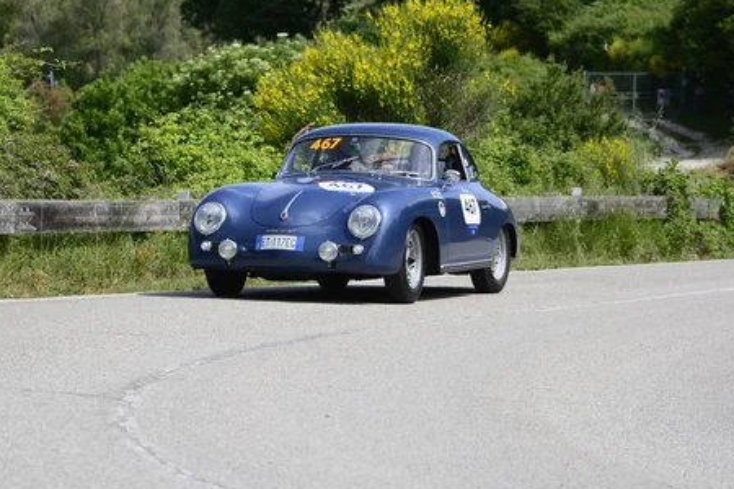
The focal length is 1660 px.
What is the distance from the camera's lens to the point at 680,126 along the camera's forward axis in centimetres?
7661

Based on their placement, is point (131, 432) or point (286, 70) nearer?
point (131, 432)

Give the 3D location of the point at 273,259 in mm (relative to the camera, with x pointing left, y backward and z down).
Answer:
(745, -13175, 123)

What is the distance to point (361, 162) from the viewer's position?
14.8m

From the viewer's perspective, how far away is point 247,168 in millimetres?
21501

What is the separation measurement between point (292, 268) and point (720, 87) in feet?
223

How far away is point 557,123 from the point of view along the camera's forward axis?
39.2 m

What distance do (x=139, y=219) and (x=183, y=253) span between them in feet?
2.36

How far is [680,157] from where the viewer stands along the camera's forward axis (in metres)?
69.5

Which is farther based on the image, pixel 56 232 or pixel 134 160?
pixel 134 160

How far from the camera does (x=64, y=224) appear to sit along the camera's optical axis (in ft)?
49.1

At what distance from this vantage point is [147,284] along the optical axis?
15.3m

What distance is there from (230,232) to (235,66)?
34396 mm

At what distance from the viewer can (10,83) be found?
61.2 ft

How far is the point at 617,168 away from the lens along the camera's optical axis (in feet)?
95.6

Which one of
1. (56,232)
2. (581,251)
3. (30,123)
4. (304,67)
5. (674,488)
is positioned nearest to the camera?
(674,488)

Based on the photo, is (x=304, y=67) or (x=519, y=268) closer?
(x=519, y=268)

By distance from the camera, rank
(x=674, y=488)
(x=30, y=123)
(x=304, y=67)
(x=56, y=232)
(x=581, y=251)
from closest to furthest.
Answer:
(x=674, y=488)
(x=56, y=232)
(x=30, y=123)
(x=581, y=251)
(x=304, y=67)

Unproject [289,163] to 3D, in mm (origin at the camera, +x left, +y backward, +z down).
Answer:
(703, -15041, -733)

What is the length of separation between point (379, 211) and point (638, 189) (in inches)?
543

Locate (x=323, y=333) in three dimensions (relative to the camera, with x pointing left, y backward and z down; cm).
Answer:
(29, -1126, 60)

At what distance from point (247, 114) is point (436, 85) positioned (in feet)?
14.8

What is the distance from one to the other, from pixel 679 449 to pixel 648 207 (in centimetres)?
1718
